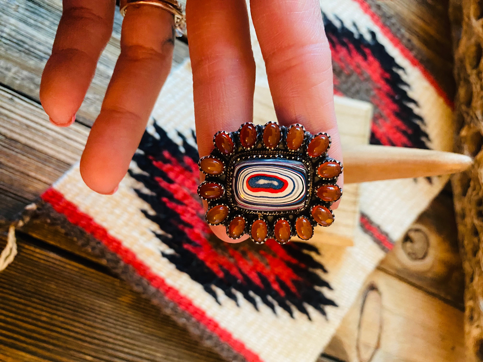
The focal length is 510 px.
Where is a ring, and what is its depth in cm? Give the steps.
Location: (270, 182)
Edge pixels: (200, 184), (336, 181)
Size in the image = sqrt((336 - 200)**2 + (184 - 181)**2) = 136 px
True size ~ 3.8 cm
Depth = focal length * true size / size in the image = 510 * 3.8 / 136 = 14.2 cm
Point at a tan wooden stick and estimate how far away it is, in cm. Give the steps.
Location: (398, 163)
Edge pixels: (344, 163), (472, 162)
Size in the image = sqrt((472 - 344)**2 + (163 - 162)**2) = 128 px
True size ~ 4.1 cm
Depth = focal length * true size / size in the image = 510 * 4.1 / 128 = 16.3 cm
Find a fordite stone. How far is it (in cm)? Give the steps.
Location: (270, 184)
Edge pixels: (232, 183), (306, 186)
Size in the image = sqrt((306 - 232)**2 + (186 - 183)**2) = 74 px
True size ~ 2.0 cm
Depth = focal length * true size / size in the image = 510 * 2.0 / 74 = 13.8 cm
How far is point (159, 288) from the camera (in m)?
0.18
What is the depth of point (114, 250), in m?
0.18
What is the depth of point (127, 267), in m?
0.18
